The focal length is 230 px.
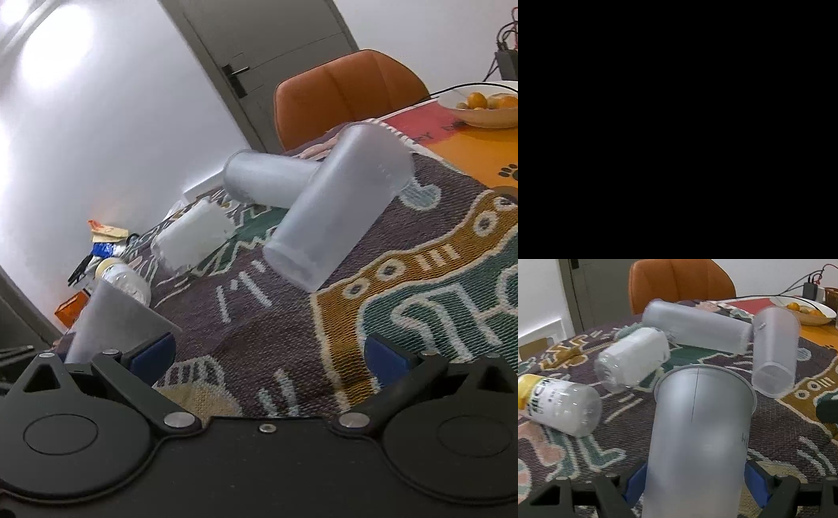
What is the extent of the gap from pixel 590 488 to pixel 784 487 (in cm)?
8.2

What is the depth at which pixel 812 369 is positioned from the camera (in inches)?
12.31

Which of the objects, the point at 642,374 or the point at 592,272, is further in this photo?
the point at 592,272

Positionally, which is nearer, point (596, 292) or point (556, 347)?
point (556, 347)

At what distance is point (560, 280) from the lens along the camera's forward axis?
4.385 feet

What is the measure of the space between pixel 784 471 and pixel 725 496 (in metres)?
0.109

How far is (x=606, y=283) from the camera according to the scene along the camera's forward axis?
1534 mm

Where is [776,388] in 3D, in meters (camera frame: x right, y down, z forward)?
(0.123, -0.002, 0.265)

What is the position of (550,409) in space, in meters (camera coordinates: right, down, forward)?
(-0.144, 0.019, 0.223)

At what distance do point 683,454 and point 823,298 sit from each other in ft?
2.570

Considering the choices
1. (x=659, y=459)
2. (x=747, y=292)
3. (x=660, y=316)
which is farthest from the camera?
(x=747, y=292)

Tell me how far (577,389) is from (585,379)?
12.1 cm

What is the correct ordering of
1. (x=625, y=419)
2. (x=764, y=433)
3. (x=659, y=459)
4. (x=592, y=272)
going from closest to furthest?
(x=659, y=459)
(x=764, y=433)
(x=625, y=419)
(x=592, y=272)

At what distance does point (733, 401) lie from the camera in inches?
5.51

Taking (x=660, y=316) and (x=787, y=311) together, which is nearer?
(x=787, y=311)

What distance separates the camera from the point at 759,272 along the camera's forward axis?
1009mm

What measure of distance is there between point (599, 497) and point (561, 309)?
1735mm

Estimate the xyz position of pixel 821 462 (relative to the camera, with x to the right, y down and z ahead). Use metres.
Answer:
(0.148, 0.074, 0.189)

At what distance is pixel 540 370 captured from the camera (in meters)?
0.398

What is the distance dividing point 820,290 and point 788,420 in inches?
24.50

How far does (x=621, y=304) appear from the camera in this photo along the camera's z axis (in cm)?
168.0

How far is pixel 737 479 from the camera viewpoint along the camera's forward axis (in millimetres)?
120

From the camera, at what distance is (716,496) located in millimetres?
111
